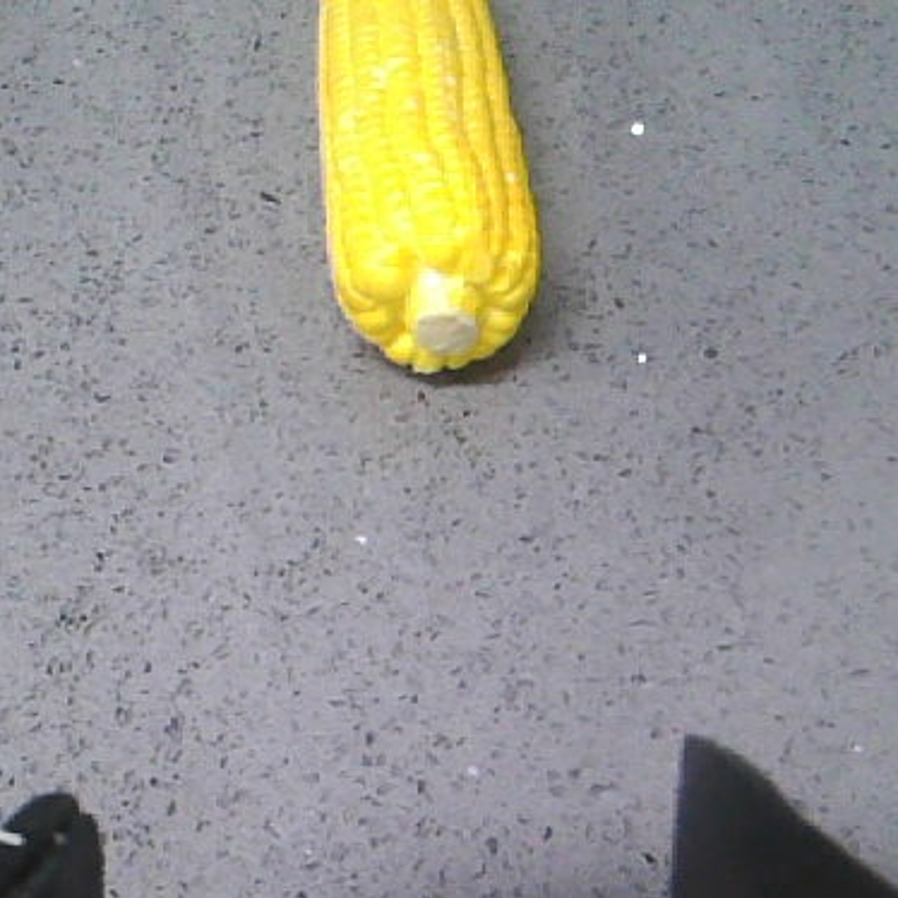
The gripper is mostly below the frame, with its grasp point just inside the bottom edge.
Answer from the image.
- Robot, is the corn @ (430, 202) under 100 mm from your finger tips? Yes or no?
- no
